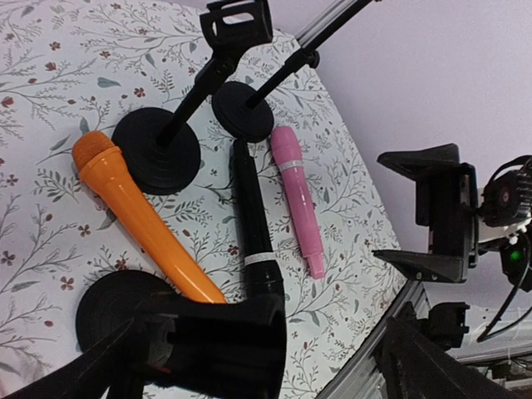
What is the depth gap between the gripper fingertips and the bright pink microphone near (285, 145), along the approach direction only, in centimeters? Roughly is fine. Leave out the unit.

35

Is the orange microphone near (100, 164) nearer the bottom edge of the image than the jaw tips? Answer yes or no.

no

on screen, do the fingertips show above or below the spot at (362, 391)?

above

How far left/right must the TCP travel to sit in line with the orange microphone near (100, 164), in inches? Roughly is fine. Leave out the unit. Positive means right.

-6

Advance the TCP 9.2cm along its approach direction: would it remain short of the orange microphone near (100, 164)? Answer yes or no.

yes

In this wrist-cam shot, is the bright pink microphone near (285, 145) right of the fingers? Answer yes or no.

yes

